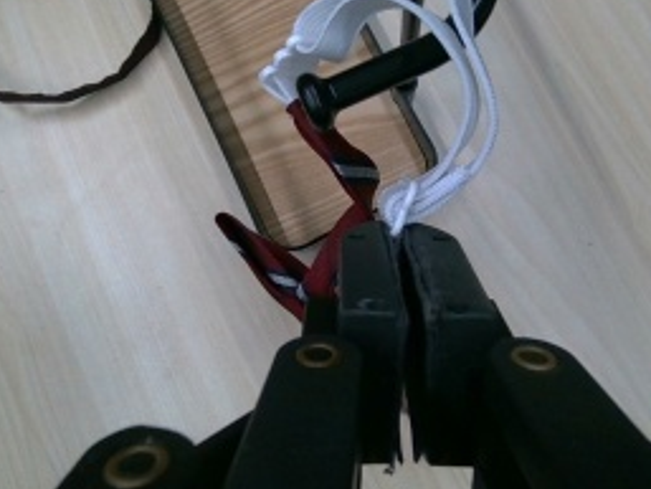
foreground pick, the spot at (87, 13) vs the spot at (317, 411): The spot at (317, 411)
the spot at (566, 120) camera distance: 30.6 cm
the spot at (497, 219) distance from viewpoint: 30.4 cm
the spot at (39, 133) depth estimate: 31.7 cm
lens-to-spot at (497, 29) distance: 31.2 cm
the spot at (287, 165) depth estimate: 29.9 cm
